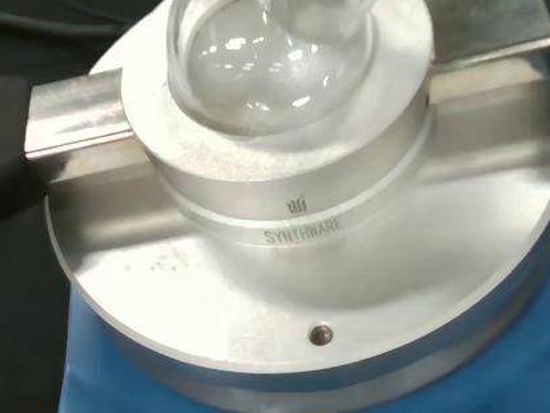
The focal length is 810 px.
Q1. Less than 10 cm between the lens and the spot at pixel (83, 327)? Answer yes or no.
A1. No.

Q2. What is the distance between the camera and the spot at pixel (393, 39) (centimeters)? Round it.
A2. Roughly 19 cm.

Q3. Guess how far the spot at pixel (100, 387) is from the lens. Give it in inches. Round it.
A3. Roughly 9 in.

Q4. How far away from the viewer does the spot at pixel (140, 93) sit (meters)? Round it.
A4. Roughly 0.20 m.

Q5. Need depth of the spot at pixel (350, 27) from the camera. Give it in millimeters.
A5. Roughly 187 mm.

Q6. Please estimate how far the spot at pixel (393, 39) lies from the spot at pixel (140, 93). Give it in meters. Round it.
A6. Roughly 0.06 m.

